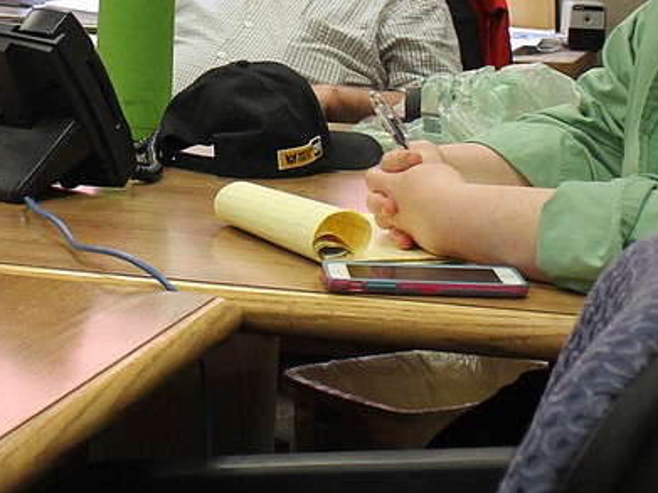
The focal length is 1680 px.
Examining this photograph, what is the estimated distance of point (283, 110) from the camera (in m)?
1.85

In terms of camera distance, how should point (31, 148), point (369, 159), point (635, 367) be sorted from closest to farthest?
point (635, 367) < point (31, 148) < point (369, 159)

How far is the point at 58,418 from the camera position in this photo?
95 cm

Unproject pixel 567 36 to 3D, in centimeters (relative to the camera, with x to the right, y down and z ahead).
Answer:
(54, -48, 382)

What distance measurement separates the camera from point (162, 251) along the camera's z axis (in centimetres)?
144

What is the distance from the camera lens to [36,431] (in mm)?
918

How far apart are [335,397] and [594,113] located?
461 millimetres

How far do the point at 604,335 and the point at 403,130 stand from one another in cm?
153

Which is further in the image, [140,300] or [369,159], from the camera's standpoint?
[369,159]

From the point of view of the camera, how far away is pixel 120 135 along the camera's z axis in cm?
170

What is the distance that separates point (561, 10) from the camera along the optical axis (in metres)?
3.94

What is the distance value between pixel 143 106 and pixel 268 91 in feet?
0.48

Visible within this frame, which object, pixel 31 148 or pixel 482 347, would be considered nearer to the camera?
pixel 482 347

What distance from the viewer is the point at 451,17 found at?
3171 mm

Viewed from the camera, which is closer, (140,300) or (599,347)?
(599,347)

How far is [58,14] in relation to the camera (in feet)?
5.23

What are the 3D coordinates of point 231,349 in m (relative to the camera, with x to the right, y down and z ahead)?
(-0.11, 0.12, 1.92)

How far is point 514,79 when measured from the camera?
7.07 feet

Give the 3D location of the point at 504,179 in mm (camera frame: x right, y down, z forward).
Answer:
(178, -68, 1706)

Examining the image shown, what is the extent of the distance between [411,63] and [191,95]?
1224 millimetres

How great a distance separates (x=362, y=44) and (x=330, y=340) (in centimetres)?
183

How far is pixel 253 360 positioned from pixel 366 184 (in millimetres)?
323

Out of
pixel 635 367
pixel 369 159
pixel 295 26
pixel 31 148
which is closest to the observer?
pixel 635 367
